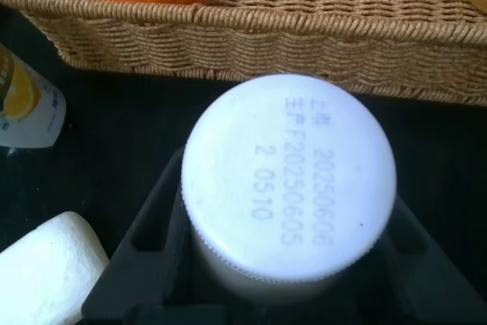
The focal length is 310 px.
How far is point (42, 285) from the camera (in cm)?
17.8
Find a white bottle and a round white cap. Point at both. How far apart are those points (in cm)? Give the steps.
White bottle: at (0, 103), depth ≈ 17.8 cm
Round white cap: at (289, 169), depth ≈ 7.6 cm
Offset across the image ≈ 15.6 cm
Depth offset = 17.8 − 7.6 = 10.2 cm
Straight-line distance = √(offset across the image² + depth offset²) = √(15.6² + 10.2²) = 18.6 cm
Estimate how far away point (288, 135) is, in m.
0.08
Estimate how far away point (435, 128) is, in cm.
20.4
